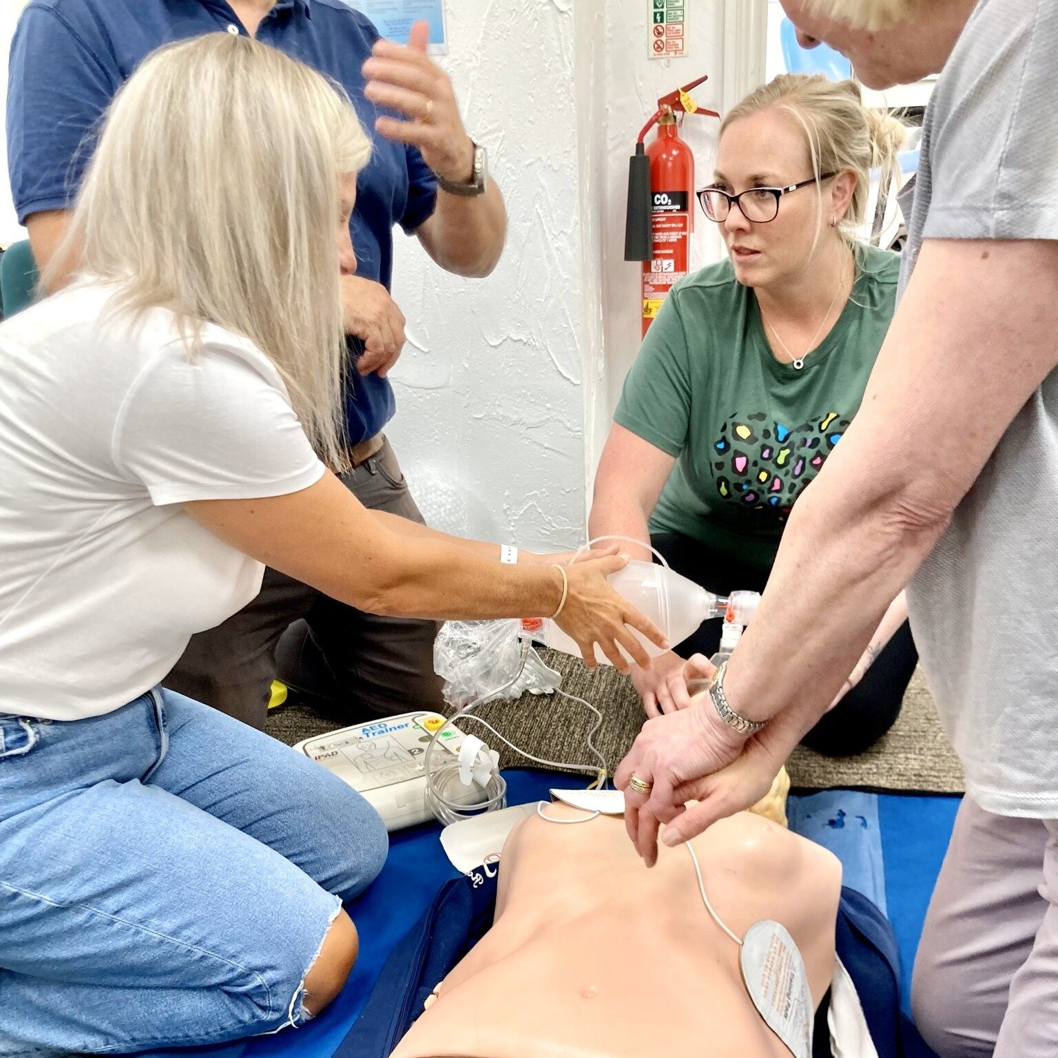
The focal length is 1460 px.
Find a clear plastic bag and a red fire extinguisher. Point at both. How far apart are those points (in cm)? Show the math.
Clear plastic bag: pixel (489, 662), depth ≈ 256.8 cm
Red fire extinguisher: pixel (662, 202), depth ≈ 259.6 cm
Gap across the image ≈ 87.0 cm
Depth gap = 259.6 - 256.8 = 2.8 cm
Total distance = sqrt(gap across the image^2 + depth gap^2) = sqrt(87.0^2 + 2.8^2) = 87.0 cm
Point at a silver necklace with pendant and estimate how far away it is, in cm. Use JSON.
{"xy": [813, 343], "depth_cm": 210.2}
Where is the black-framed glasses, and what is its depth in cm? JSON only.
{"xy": [750, 200], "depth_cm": 201.6}
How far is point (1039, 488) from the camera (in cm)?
136.3
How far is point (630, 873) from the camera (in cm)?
167.5
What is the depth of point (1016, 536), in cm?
138.0
